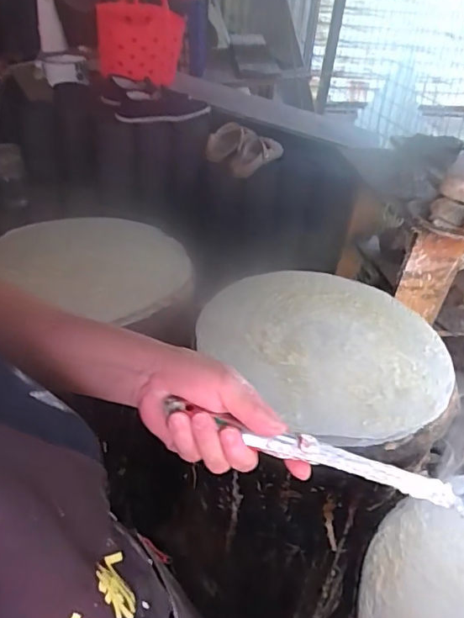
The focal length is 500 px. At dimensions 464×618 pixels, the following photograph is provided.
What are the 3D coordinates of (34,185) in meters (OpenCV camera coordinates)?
(-0.548, -0.344, 1.391)

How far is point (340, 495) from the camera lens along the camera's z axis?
0.665 meters

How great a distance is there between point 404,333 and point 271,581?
0.456 meters

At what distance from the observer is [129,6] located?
1.406 m

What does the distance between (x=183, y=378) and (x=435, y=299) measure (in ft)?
2.620

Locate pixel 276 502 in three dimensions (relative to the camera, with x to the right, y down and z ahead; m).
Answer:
(0.061, 0.260, 0.684)

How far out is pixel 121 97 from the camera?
129.5 cm

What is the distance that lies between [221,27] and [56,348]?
223.5 cm

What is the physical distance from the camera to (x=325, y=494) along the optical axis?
2.154 ft

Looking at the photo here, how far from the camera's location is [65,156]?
1.384m

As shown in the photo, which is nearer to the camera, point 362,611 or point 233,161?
point 362,611

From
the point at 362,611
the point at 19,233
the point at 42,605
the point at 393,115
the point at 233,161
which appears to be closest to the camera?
the point at 42,605

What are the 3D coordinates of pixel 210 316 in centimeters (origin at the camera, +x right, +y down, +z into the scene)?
(-3.2, 1.1, 75.9)

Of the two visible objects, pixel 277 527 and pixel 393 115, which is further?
pixel 393 115

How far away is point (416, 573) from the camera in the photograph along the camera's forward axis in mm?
492

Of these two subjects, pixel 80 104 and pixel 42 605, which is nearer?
pixel 42 605

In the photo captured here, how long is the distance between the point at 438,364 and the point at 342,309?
0.543 ft

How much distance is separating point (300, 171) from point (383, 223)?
0.275m

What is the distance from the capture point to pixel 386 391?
680mm

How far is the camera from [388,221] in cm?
127.7

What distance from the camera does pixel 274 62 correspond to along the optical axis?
1.883 m

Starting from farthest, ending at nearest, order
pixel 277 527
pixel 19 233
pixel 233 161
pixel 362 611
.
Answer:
pixel 233 161, pixel 19 233, pixel 277 527, pixel 362 611

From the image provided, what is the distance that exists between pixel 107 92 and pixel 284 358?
100.8cm
